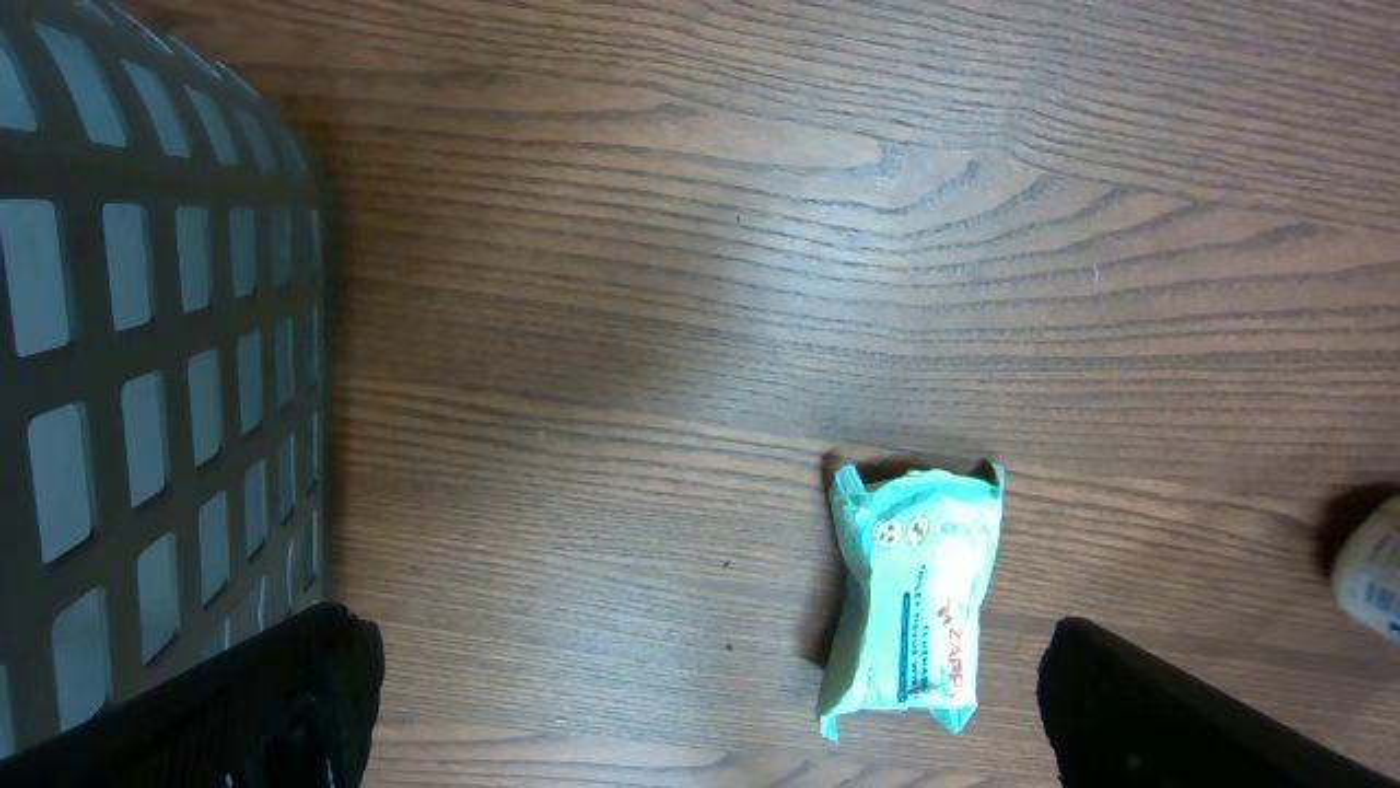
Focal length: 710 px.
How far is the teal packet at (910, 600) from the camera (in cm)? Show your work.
Actual size ≈ 10.3 cm
Edge pixels: (905, 709), (917, 469)
Size in pixels = √((917 - 905)² + (709 - 469)²) = 240 px
Depth = focal length × actual size / size in pixels = 710 × 10.3 / 240 = 30.5 cm
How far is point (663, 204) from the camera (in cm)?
27.4
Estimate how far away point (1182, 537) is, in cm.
32.2
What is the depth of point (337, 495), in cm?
29.8
